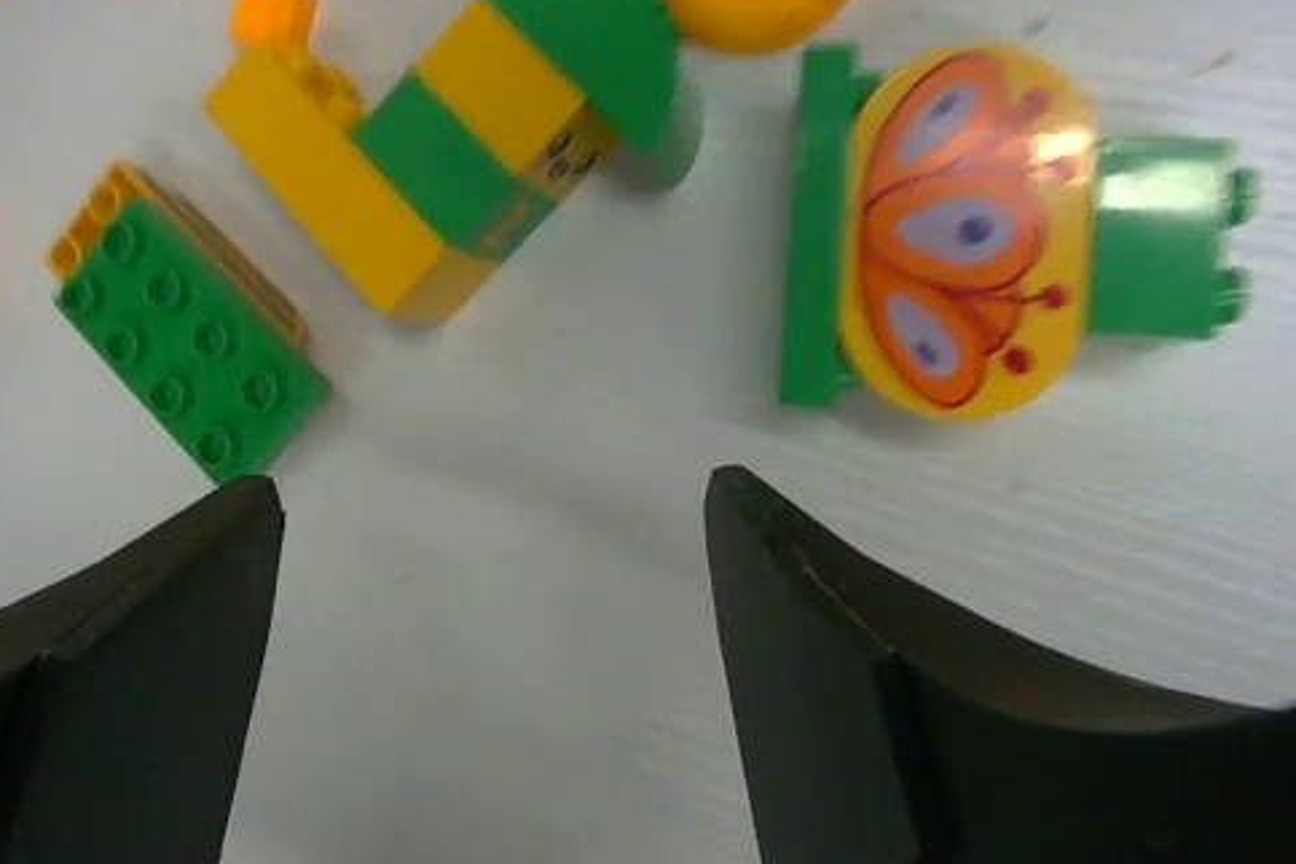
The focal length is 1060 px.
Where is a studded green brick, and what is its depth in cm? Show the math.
Pixel: (419, 146)
Edges: (377, 109), (519, 240)
Size in the image = sqrt((519 - 377)**2 + (240 - 109)**2) = 193 px
True size ~ 3.9 cm
Depth = focal length * true size / size in the image = 1060 * 3.9 / 193 = 21.4 cm
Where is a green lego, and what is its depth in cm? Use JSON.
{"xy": [229, 387], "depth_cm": 22.2}
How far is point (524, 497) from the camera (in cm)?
23.2
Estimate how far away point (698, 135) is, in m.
0.22
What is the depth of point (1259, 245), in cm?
19.0
